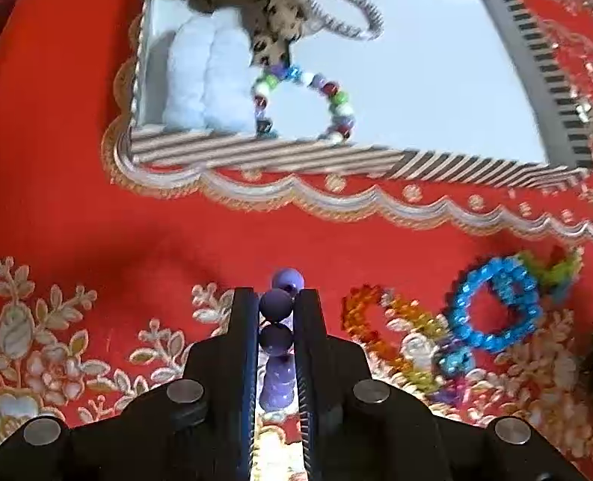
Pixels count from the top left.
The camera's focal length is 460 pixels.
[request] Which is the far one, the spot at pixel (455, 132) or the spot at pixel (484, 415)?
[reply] spot at pixel (455, 132)
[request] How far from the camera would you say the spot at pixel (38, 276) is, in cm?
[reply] 20.0
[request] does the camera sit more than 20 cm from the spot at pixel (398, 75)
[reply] Yes
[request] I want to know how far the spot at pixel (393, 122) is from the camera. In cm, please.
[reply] 29.4
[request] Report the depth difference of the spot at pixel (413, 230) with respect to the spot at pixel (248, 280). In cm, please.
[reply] 4.2
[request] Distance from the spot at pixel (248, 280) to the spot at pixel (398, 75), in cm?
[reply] 18.8
